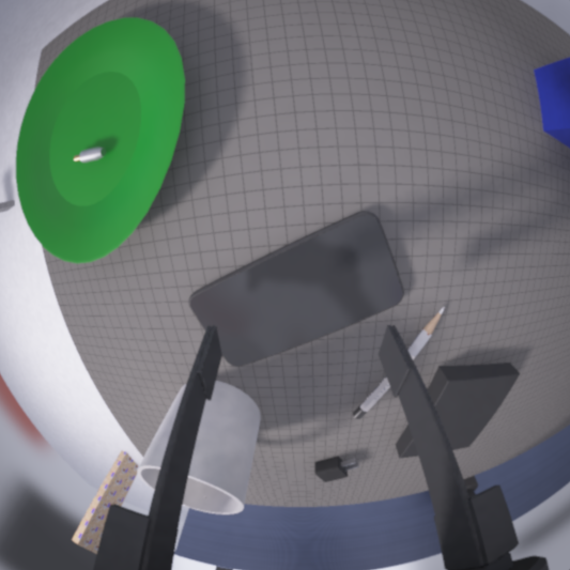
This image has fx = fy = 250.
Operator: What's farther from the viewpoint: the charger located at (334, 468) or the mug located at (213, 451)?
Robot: charger
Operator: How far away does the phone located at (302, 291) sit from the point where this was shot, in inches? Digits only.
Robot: 6.3
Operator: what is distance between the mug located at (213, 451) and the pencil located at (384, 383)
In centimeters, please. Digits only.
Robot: 14.2
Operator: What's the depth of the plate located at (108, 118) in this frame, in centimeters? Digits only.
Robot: 12.6
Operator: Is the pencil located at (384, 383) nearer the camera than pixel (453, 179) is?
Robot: No.
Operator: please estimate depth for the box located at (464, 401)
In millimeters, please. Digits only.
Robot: 174
